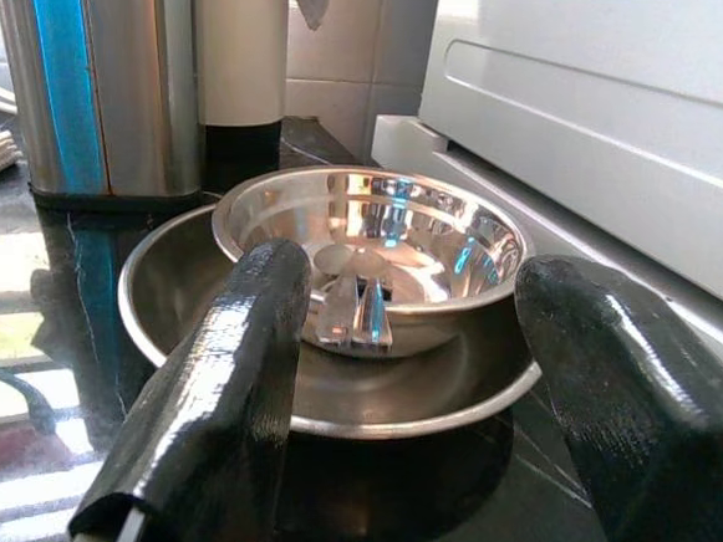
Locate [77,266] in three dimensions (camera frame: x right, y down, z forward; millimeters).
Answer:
(-156, -3, 267)

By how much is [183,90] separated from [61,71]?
2.72 inches

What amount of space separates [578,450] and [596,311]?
0.073 feet

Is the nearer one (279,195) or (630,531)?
(630,531)

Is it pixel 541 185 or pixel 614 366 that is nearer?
pixel 614 366

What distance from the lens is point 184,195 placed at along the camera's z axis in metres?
0.339

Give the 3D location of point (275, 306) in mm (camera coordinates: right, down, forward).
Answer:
(-12, 5, 70)

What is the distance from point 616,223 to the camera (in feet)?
0.927

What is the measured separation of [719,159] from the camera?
9.04 inches

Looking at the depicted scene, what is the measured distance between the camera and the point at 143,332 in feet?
0.530

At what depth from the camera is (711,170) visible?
0.766 ft

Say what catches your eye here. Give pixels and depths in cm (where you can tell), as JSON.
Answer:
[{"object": "steel bowl", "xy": [372, 256], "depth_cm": 26.2}, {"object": "shallow steel plate", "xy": [152, 295], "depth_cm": 20.4}, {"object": "spoon", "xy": [349, 290]}]

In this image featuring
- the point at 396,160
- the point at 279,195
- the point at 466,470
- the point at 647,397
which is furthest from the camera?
the point at 396,160

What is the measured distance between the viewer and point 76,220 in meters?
0.313

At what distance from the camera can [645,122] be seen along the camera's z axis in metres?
0.262

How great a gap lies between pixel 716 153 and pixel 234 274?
0.246 m

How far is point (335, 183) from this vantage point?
0.272 meters

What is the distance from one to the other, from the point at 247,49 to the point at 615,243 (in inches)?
12.52
